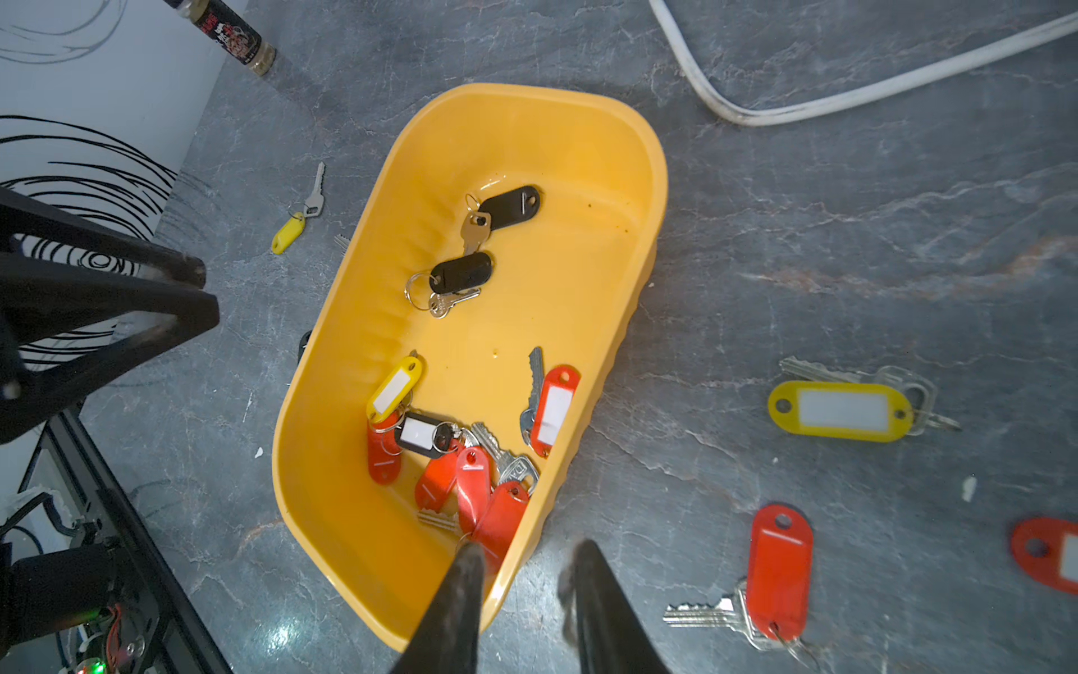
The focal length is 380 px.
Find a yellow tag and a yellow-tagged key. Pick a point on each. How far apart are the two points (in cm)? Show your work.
Yellow tag: pixel (289, 232), depth ~ 35.8 cm
Yellow-tagged key: pixel (810, 408), depth ~ 16.5 cm
Difference in the image plane ~ 37.0 cm
Depth difference = 35.8 - 16.5 = 19.3 cm
Distance = sqrt(difference in the image plane**2 + depth difference**2) = sqrt(37.0**2 + 19.3**2) = 41.7 cm
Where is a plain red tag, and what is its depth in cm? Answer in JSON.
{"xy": [780, 553], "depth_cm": 16.0}
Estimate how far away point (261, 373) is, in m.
0.340
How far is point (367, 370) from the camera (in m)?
0.249
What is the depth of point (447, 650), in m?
0.061
